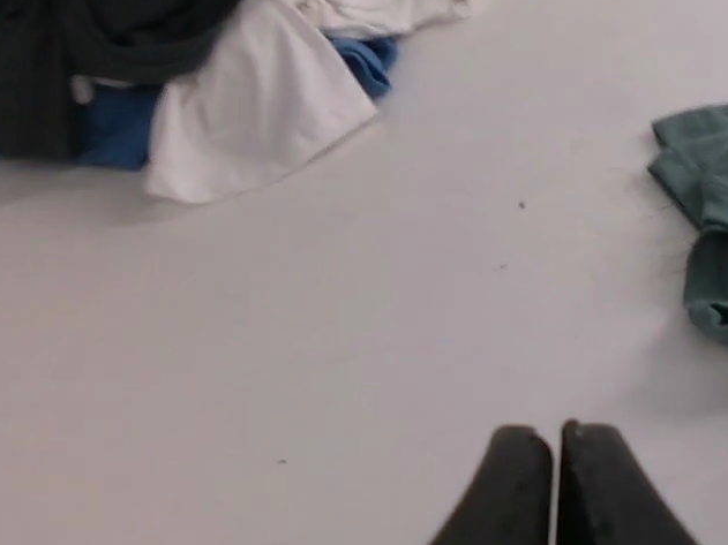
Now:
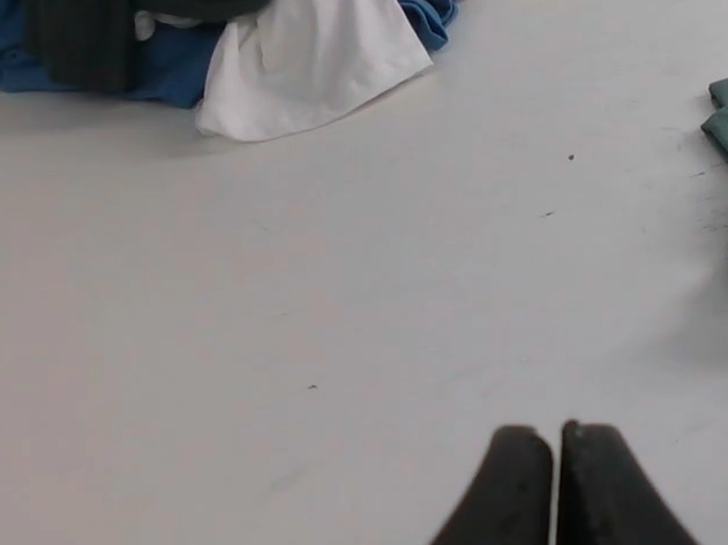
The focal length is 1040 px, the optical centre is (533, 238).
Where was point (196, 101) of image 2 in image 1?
[142, 165]
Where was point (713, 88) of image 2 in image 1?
[656, 126]
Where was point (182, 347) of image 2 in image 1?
[147, 430]
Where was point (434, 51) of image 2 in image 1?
[378, 98]
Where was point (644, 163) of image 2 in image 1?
[593, 207]
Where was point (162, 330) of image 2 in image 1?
[124, 412]
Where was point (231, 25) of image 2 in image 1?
[170, 86]
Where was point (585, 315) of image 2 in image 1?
[546, 372]
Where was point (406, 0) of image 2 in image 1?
[345, 48]
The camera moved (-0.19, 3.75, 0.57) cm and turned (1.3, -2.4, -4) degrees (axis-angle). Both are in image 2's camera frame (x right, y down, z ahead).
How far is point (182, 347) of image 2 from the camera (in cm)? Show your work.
Match in image 1: (147, 430)
Lens distortion: small
With the camera's turn undone = (147, 430) rotated by (-1.3, 2.4, 4) degrees = (181, 426)
Shift in y = 426 - 347 = 79 px
Pixels from centre = 426 - 238 = 188 px
Depth = (focal length * move down - pixels from centre * move ahead) / shift = (1040 * 3.75 - 188 * 0.57) / 79 = (3900 - 107.16) / 79 = 3792.84 / 79 = 48.0 cm
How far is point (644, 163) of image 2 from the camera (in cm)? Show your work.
Match in image 1: (593, 207)
Lens distortion: small
With the camera's turn undone = (593, 207) rotated by (-1.3, 2.4, 4) degrees = (638, 236)
Shift in y = 236 - 163 = 73 px
Pixels from centre = 236 - 238 = -2 px
Depth = (focal length * move down - pixels from centre * move ahead) / shift = (1040 * 3.75 - (-2) * 0.57) / 73 = (3900 - (-1.14)) / 73 = 3901.14 / 73 = 53.4 cm
